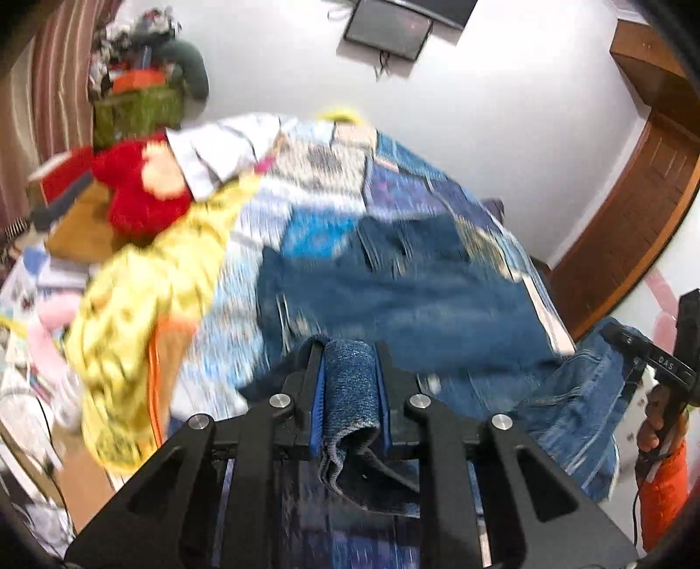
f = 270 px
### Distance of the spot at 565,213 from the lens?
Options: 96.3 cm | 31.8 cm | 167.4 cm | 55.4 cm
167.4 cm

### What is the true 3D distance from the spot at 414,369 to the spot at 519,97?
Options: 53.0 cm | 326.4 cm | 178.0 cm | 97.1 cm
178.0 cm

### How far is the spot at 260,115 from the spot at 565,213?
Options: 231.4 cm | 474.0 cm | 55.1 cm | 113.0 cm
231.4 cm

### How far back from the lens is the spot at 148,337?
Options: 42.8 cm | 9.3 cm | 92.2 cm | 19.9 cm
19.9 cm

